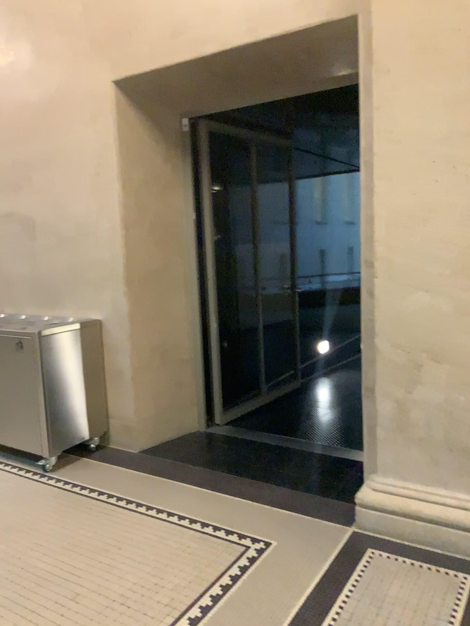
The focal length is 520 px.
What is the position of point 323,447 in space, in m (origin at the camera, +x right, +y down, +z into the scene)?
(0.65, 1.03, 3.81)

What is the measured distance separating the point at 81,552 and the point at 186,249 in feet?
7.57

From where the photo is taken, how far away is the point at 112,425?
4055mm

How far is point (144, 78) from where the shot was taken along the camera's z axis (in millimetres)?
3516

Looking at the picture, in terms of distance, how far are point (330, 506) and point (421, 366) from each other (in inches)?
40.3

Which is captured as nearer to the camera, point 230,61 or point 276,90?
point 230,61

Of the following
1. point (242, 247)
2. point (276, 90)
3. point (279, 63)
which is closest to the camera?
point (279, 63)

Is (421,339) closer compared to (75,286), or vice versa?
(421,339)

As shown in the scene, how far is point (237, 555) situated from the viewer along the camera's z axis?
8.43 feet

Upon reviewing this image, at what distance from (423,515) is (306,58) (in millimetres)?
2621

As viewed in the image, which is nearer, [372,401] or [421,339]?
[421,339]

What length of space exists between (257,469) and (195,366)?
1057 millimetres

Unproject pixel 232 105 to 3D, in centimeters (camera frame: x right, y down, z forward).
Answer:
(-1, -146, 379)

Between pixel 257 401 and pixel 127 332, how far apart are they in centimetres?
157

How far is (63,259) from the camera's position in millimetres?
4172

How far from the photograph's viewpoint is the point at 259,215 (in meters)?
4.84

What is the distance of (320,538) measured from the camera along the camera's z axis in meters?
2.69

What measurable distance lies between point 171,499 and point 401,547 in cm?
136

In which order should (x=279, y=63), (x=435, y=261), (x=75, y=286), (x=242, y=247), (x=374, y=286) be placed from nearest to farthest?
(x=435, y=261)
(x=374, y=286)
(x=279, y=63)
(x=75, y=286)
(x=242, y=247)

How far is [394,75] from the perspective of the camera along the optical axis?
252 centimetres

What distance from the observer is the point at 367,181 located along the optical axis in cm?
271

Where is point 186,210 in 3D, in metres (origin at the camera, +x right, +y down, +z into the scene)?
(-0.38, -0.76, 4.12)

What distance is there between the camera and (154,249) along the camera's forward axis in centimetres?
388
